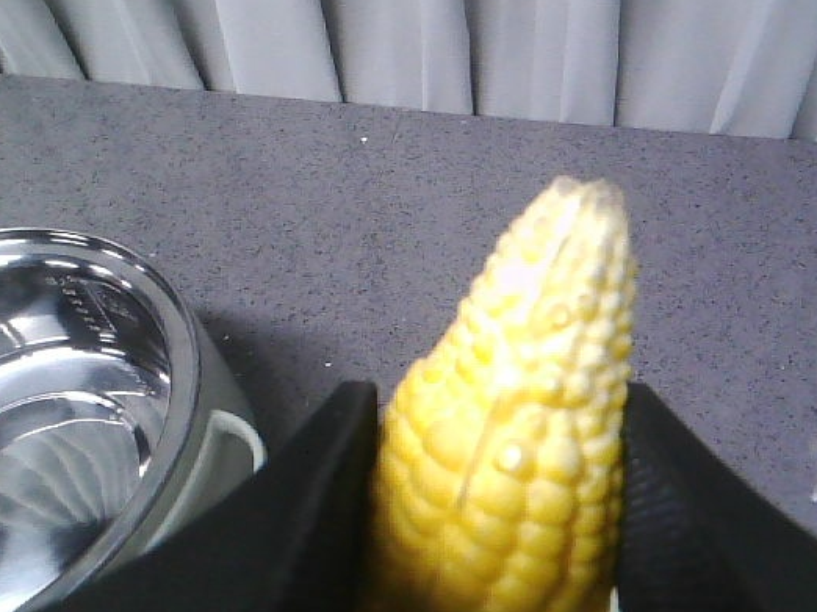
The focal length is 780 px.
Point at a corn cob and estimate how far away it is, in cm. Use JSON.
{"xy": [498, 481], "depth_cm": 9.7}
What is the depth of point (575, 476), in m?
0.10
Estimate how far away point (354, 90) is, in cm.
72.5
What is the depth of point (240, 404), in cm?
41.8
